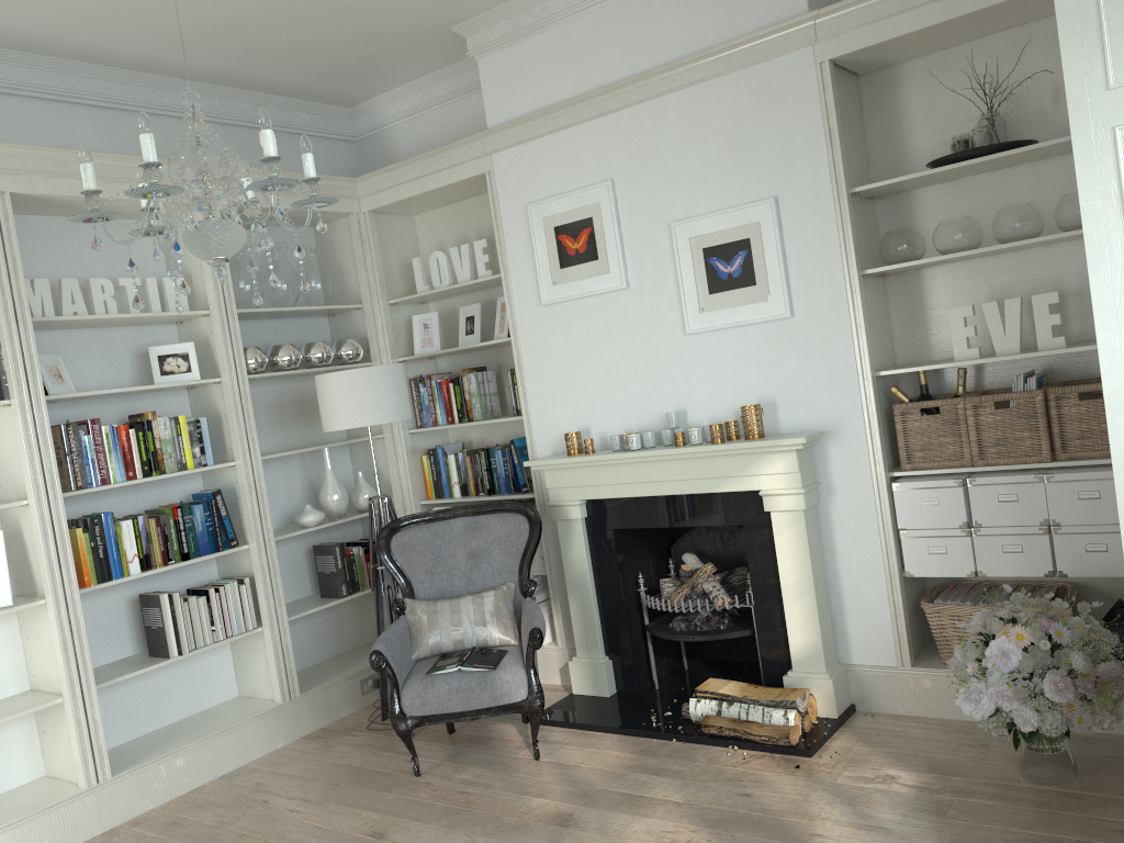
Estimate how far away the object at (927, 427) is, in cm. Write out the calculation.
Opposite edges: (895, 430), (967, 430)
Actual size ≈ 29.1 cm
Apparent size = 967 - 895 = 72 px
Focal length ≈ 970 px
Distance = focal length · actual size / apparent size = 970 · 29.1 / 72 = 392.0 cm
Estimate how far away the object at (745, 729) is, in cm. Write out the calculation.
Opposite edges: (700, 726), (801, 734)
Actual size ≈ 39.9 cm
Apparent size = √((801 - 700)² + (734 - 726)²) = 101 px
Distance = focal length · actual size / apparent size = 970 · 39.9 / 101 = 383.2 cm
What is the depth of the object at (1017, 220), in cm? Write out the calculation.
Opposite edges: (991, 223), (1044, 223)
Actual size ≈ 19.9 cm
Apparent size = 1044 - 991 = 53 px
Distance = focal length · actual size / apparent size = 970 · 19.9 / 53 = 364.2 cm
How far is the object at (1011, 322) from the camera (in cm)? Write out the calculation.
Opposite edges: (950, 334), (1061, 318)
Actual size ≈ 42.2 cm
Apparent size = √((1061 - 950)² + (334 - 318)²) = 112 px
Distance = focal length · actual size / apparent size = 970 · 42.2 / 112 = 365.5 cm
